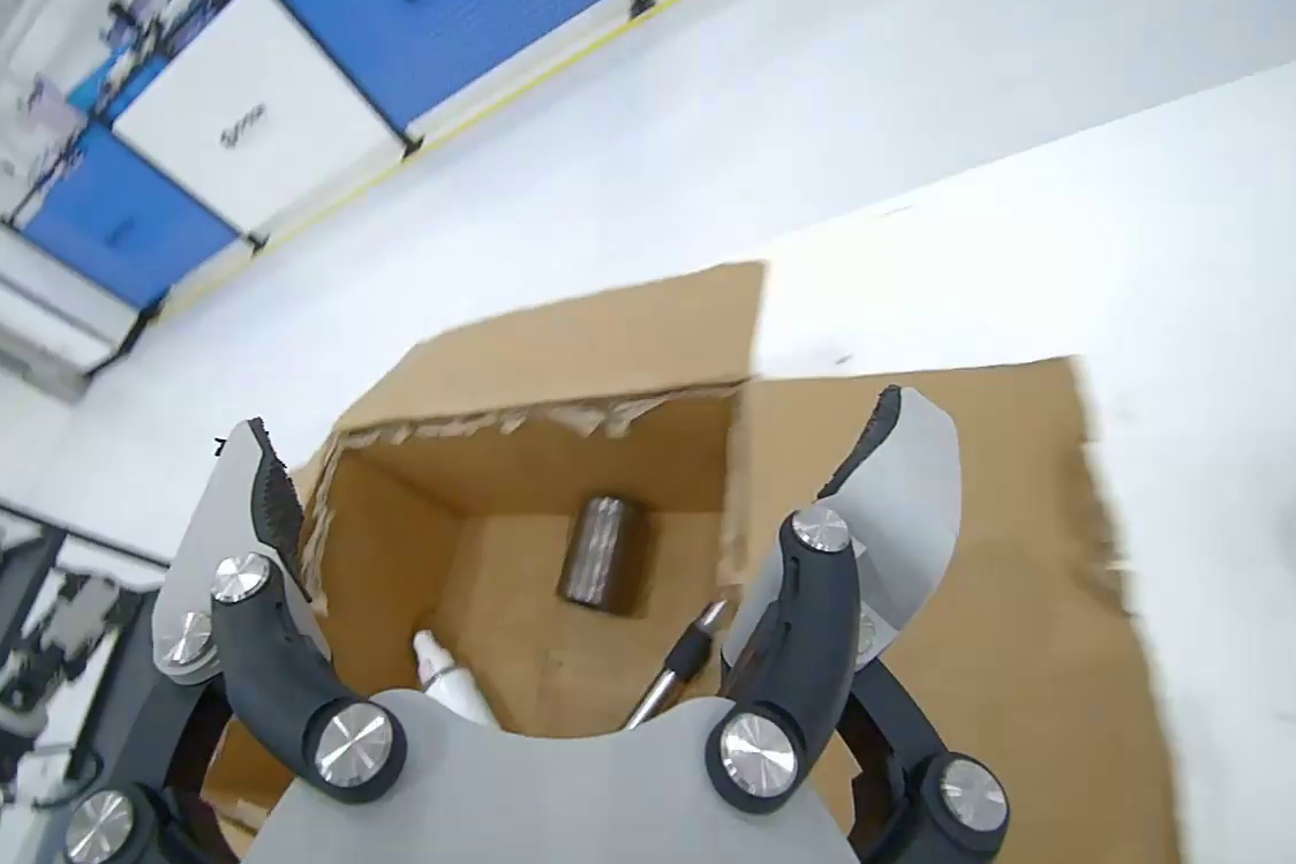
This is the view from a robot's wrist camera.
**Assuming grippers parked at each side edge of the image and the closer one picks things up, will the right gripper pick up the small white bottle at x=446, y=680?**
No.

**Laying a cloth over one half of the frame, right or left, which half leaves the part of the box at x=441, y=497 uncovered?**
Right.

